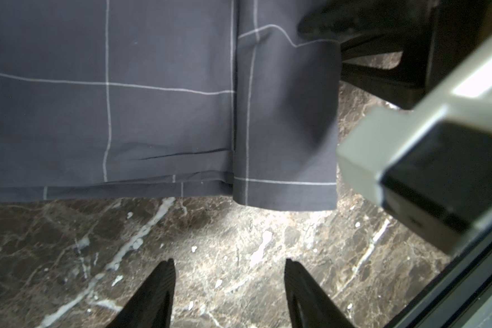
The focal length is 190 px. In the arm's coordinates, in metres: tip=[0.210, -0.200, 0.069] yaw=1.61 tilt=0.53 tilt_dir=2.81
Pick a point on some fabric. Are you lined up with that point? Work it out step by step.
Fabric: pixel (127, 98)
Where the gripper would land: (219, 233)
Gap right in the picture ≈ -0.060 m
Gap up in the picture ≈ 0.087 m
Picture right, in the arm's axes = (cos(yaw), sin(yaw)) = (cos(1.61), sin(1.61)) = (-0.039, 0.999)
Picture up, in the arm's axes = (-sin(yaw), cos(yaw)) = (-0.999, -0.039)
Move = gap right · picture right + gap up · picture up = -0.060 · (-0.039, 0.999) + 0.087 · (-0.999, -0.039) = (-0.085, -0.063) m
Target = tip + move = (0.210, -0.200) + (-0.085, -0.063) = (0.125, -0.263) m
Distance to move = √((-0.085)² + (-0.063)²) = 0.106 m
Lined up (within 0.02 m)? 0.106 ≥ 0.02, so no
